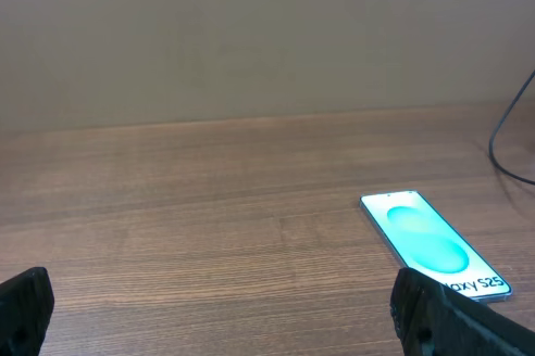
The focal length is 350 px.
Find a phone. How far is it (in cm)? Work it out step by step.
Pixel: (430, 248)
Edge pixels: (377, 194), (481, 300)
Apparent size = √((481 - 377)² + (300 - 194)²) = 148 px
True size ≈ 14.0 cm
Distance = focal length × true size / apparent size = 350 × 14.0 / 148 = 33.1 cm
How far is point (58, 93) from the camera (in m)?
0.58
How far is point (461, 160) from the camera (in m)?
0.47
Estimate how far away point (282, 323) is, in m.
0.27
